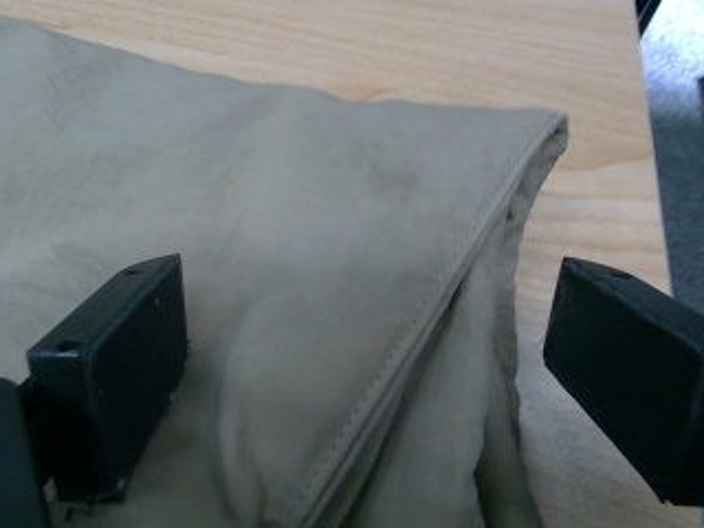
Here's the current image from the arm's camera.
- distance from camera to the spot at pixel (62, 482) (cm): 6.3
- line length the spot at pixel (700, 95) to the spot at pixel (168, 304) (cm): 153.3
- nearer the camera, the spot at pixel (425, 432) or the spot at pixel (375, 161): spot at pixel (425, 432)
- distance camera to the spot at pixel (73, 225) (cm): 11.9
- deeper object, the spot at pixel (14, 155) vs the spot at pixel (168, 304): spot at pixel (14, 155)
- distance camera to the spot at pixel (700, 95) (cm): 124.8
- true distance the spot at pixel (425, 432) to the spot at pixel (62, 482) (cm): 5.7
